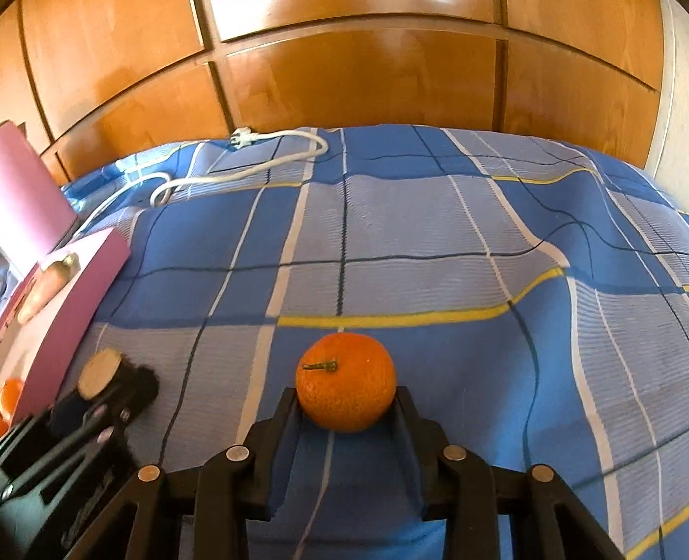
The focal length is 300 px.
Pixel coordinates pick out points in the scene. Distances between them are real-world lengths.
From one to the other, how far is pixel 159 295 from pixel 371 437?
0.17 meters

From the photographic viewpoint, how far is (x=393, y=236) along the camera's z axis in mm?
204

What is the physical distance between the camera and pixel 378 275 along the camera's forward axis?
17.9 cm

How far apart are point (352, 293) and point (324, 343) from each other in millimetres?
59

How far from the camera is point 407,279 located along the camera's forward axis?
0.574ft

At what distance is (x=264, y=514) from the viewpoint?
0.06 metres

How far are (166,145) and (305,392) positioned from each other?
46.8 centimetres

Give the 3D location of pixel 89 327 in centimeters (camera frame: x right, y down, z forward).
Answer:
(-20.0, 3.0, 17.3)

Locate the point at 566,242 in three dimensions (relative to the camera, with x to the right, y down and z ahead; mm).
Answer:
(153, -31, 168)

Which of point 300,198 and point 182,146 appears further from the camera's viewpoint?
point 182,146

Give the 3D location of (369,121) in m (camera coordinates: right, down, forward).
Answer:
(0.034, -0.227, 0.389)

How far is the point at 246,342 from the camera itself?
0.504 feet

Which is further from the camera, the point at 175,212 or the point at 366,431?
the point at 175,212

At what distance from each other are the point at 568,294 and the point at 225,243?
233 millimetres

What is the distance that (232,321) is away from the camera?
6.53 inches

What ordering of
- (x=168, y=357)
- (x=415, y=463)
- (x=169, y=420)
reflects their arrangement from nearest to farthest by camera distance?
(x=415, y=463)
(x=169, y=420)
(x=168, y=357)

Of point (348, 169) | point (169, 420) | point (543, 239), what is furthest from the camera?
point (348, 169)

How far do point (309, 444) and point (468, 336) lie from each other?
9.2cm

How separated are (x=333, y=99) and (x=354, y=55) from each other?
0.07 m

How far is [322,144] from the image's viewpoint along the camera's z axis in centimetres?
31.6

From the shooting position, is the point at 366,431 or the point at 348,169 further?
the point at 348,169

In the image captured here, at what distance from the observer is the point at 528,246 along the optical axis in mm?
185

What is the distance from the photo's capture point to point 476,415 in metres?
0.11
